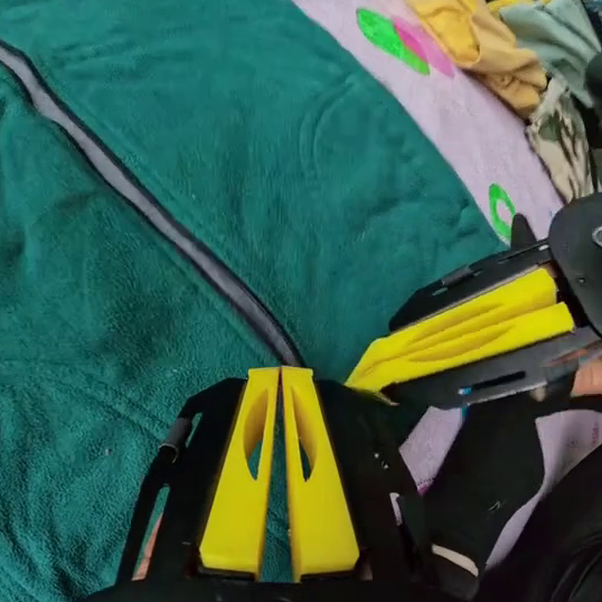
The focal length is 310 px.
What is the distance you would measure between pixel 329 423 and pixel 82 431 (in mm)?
136

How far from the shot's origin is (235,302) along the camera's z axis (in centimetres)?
19.3

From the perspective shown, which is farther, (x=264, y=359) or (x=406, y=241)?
(x=406, y=241)

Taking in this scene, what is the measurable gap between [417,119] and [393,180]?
0.160 m

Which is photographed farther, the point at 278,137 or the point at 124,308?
the point at 278,137

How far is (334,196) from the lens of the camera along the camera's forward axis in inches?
9.60

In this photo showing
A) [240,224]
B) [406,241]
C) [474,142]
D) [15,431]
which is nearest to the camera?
[15,431]

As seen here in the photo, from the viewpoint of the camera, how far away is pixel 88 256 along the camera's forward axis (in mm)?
157

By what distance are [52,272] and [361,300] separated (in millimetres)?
207

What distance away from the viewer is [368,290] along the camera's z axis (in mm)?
243

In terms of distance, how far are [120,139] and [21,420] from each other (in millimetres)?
186

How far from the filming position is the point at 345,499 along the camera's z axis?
0.067 meters

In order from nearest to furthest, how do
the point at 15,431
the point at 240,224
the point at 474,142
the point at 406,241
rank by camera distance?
the point at 15,431, the point at 240,224, the point at 406,241, the point at 474,142

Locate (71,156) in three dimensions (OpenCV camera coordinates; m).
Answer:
(-0.143, -0.104, 0.165)

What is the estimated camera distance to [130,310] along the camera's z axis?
16.2 cm

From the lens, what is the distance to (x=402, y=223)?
10.67 inches

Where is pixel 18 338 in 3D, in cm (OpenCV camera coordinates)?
(-15.4, 1.1, 13.0)

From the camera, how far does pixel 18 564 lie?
0.289ft

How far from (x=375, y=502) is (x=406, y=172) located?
0.944ft

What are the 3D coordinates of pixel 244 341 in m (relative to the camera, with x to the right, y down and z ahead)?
(-0.034, 0.024, 0.189)

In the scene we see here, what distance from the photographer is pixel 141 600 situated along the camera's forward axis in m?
0.034

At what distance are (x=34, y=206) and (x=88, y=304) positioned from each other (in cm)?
7.7

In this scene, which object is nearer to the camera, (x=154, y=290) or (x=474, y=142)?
(x=154, y=290)
